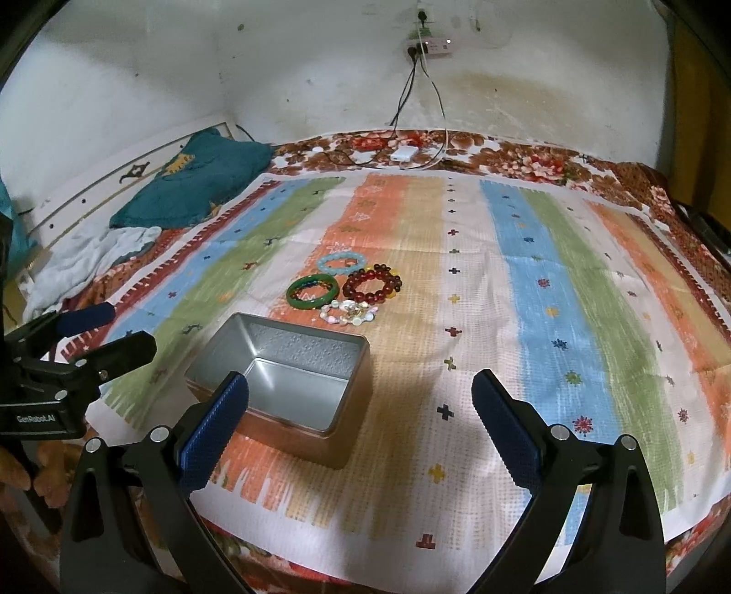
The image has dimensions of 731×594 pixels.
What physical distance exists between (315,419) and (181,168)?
101.1cm

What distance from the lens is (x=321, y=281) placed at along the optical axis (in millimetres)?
405

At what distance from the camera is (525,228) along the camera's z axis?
1.583ft

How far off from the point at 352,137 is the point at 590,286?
1.03m

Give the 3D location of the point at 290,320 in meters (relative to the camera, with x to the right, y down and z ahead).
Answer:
(-0.093, 0.027, 0.345)

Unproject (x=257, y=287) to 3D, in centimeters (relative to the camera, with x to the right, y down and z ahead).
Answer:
(-16.3, -1.9, 40.7)

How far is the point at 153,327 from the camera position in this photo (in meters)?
0.35

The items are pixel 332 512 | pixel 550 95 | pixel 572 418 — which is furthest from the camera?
pixel 550 95

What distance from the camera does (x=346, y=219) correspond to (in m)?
0.56

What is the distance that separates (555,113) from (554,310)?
3.227ft

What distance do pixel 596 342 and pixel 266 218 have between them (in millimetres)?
686

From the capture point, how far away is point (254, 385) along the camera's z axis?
0.876ft

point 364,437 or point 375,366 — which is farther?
point 375,366

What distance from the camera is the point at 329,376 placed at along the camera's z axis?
0.27 m

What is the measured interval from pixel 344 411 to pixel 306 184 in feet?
2.43

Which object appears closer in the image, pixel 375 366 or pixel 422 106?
pixel 375 366

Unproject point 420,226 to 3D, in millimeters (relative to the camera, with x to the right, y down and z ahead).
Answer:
(106, -139, 514)

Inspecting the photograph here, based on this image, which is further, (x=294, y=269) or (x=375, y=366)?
(x=294, y=269)

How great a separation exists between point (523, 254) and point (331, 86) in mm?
1045

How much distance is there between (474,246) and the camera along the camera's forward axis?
440 mm

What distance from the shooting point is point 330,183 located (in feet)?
2.46

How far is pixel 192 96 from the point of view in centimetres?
84.8

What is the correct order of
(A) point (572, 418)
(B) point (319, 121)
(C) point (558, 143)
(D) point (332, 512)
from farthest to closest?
(B) point (319, 121), (C) point (558, 143), (A) point (572, 418), (D) point (332, 512)
